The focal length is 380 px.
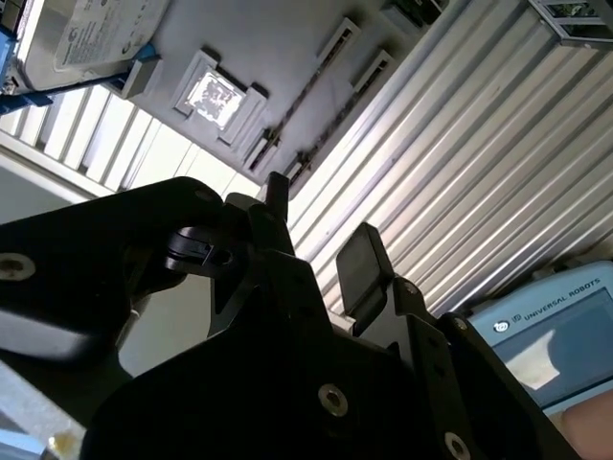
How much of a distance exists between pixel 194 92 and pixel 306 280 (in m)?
0.26

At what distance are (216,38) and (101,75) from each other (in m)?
0.09

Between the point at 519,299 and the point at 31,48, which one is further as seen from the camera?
the point at 519,299

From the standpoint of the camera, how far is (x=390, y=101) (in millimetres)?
327

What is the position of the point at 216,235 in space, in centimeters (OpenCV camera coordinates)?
(-2.4, 0.1, 10.2)

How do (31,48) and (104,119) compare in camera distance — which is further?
(104,119)

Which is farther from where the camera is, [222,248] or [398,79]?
[398,79]

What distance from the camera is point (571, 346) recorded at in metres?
0.43

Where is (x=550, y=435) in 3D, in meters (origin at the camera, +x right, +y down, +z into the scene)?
(0.053, 0.045, 0.082)

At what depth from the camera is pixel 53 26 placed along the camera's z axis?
6.94 inches

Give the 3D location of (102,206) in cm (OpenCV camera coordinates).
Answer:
(-4.7, -0.5, 8.6)

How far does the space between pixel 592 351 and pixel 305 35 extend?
465 millimetres

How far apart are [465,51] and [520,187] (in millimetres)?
144

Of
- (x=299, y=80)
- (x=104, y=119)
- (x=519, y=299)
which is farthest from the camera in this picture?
(x=519, y=299)

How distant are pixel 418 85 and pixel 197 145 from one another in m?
0.20

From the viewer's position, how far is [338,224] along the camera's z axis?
1.275ft

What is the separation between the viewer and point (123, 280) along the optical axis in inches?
2.91

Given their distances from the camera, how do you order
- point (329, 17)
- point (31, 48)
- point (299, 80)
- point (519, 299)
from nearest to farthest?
point (31, 48)
point (329, 17)
point (299, 80)
point (519, 299)

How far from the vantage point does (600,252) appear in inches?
15.85

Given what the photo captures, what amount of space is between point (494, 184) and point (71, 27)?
0.35 metres

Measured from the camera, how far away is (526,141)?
34.5 cm

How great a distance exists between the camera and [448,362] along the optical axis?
0.09 meters

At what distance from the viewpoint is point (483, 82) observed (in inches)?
12.60
